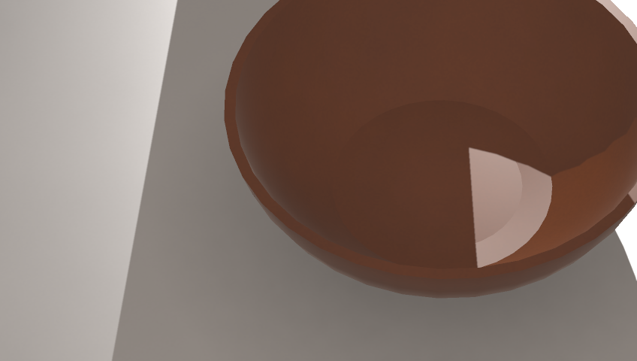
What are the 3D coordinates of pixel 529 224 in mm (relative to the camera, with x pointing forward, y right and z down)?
(415, 59, 12)

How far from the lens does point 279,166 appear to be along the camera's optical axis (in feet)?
1.36

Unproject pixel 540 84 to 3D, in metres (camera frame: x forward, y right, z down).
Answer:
(0.435, 0.065, -0.028)

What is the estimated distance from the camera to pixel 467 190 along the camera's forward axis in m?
0.42

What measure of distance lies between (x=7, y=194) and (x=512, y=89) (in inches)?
5.97

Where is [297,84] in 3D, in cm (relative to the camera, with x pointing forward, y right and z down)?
(42.9, -0.6, -2.8)

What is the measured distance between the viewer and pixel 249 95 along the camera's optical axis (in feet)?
1.35

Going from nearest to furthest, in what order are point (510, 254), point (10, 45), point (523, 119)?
point (510, 254) → point (523, 119) → point (10, 45)

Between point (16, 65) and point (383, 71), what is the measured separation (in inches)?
4.59

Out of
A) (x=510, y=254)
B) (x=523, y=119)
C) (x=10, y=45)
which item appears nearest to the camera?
(x=510, y=254)

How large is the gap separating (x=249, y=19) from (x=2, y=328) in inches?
5.17

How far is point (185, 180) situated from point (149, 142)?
19 millimetres

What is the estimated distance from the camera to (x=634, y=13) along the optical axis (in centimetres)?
47.0

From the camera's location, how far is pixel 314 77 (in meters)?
0.43

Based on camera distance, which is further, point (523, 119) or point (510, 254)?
point (523, 119)

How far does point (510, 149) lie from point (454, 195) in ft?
0.08

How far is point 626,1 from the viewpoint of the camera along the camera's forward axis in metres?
0.47

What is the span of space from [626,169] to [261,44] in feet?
0.35

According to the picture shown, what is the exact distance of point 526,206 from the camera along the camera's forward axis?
0.42m

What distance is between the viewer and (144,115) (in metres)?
0.45

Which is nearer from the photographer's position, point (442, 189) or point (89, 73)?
point (442, 189)

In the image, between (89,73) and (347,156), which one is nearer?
(347,156)

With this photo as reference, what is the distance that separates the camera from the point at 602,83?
0.42 meters
